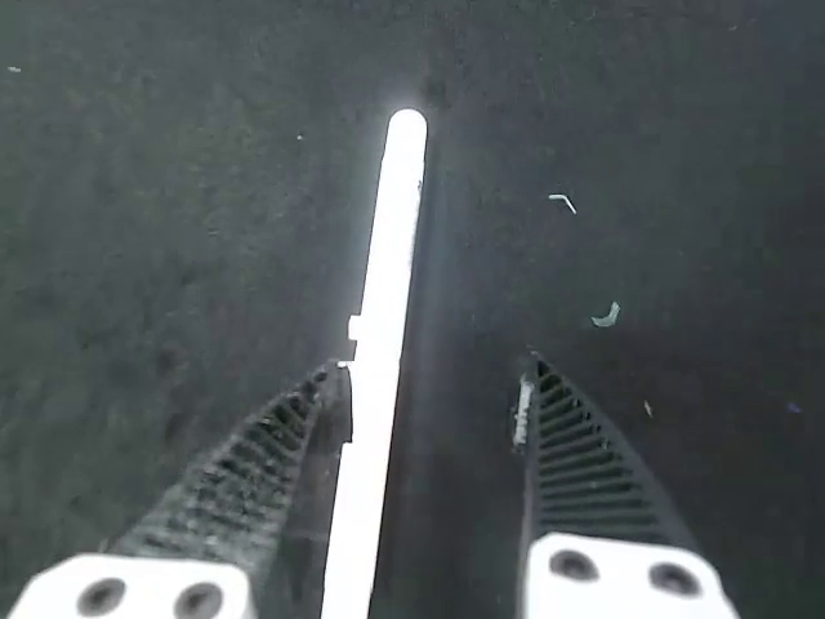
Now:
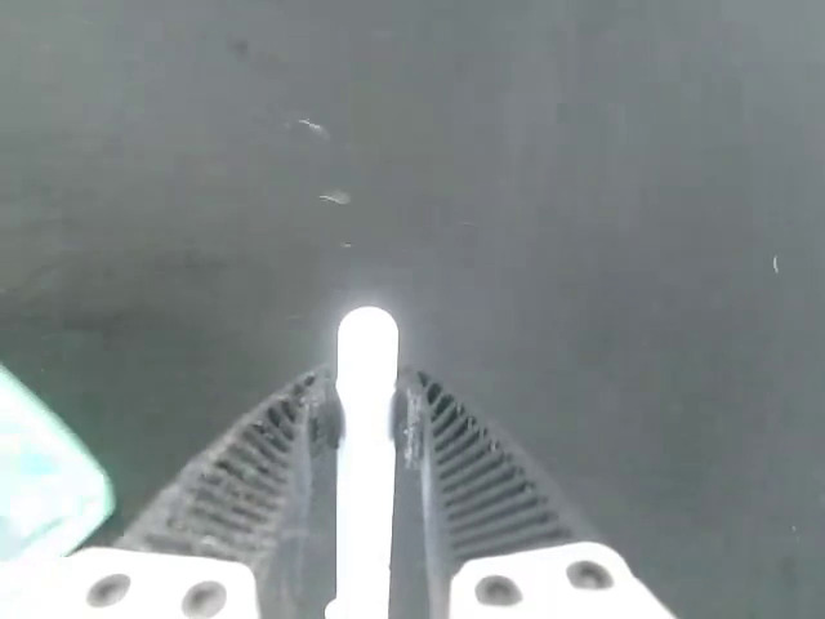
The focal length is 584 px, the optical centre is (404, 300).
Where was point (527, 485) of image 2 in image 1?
on the gripper
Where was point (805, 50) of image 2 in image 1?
out of view
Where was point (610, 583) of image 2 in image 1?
on the gripper
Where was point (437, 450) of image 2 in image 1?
on the gripper
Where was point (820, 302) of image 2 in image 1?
out of view
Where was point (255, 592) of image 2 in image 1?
on the gripper
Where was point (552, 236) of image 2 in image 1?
out of view
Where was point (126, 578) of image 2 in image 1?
on the gripper
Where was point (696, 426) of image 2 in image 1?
out of view
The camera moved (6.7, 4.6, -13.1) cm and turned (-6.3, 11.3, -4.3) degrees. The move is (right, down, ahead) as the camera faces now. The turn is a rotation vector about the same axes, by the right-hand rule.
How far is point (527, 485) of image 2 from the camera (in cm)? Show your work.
In image 1: it moves with the camera, so can't triangulate
Depth by eye ≈ 9.3 cm
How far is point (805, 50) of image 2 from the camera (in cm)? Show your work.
In image 1: out of view, so can't triangulate
Depth by eye ≈ 33.4 cm
